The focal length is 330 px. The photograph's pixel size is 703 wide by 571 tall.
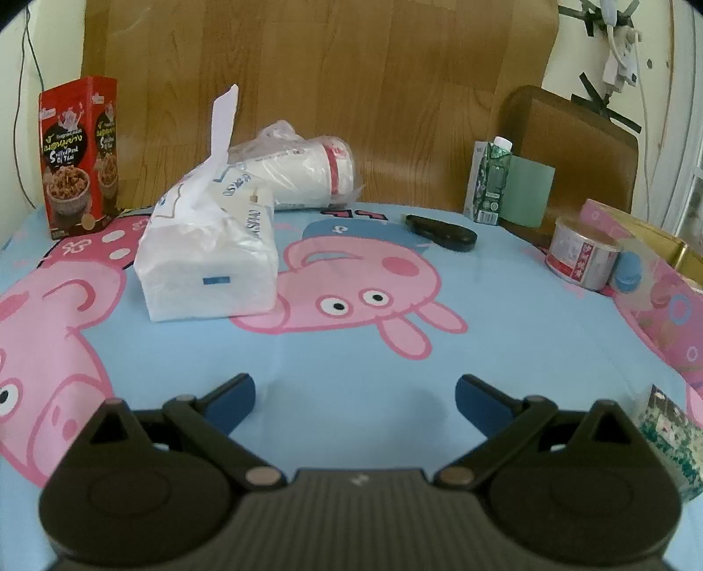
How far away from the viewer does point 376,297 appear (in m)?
0.234

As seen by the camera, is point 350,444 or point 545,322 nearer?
point 350,444

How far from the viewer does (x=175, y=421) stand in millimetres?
73

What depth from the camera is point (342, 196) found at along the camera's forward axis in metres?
0.368

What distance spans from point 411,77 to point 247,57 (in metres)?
0.237

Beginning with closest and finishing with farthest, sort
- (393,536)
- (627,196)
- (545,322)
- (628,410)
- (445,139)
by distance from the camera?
1. (393,536)
2. (628,410)
3. (545,322)
4. (445,139)
5. (627,196)

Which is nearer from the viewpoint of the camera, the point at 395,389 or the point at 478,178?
the point at 395,389

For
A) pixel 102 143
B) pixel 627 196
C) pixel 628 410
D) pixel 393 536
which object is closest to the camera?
pixel 393 536

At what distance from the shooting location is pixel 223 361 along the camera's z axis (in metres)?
0.166

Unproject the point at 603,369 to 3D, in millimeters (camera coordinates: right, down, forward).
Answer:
(183, 52, 191)

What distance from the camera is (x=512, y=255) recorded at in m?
0.343

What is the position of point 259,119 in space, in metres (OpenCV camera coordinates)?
(-0.145, -0.260, 0.402)

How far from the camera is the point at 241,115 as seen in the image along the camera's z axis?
0.394 m

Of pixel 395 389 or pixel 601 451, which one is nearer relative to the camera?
pixel 601 451

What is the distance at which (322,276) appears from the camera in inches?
9.82

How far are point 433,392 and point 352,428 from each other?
50 mm

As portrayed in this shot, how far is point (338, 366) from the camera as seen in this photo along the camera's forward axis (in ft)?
0.575

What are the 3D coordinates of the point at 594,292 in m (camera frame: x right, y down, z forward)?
(0.255, -0.009, 0.289)

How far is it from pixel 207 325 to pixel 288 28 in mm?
414

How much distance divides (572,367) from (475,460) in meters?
0.181

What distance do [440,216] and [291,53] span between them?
0.316m

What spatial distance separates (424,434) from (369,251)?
0.187 metres

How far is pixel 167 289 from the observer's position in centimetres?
17.4
